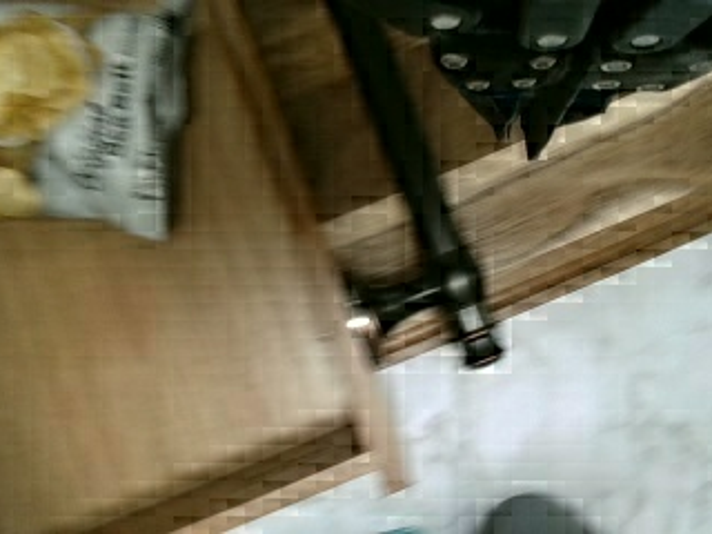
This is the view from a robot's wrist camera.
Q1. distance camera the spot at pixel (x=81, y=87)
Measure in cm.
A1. 33.5 cm.

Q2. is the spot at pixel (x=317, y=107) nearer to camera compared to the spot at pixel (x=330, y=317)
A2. No.

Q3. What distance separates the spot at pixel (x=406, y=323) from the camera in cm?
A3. 38.3 cm.

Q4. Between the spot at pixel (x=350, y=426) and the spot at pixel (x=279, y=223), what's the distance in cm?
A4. 11.6 cm.

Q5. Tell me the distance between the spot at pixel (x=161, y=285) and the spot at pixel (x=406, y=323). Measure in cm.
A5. 13.5 cm.

